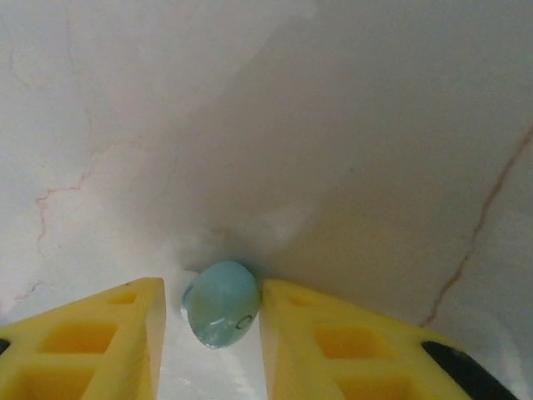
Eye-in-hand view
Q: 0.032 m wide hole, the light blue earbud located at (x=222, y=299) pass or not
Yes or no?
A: Yes.
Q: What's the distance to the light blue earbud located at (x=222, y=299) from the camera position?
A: 0.086 m.
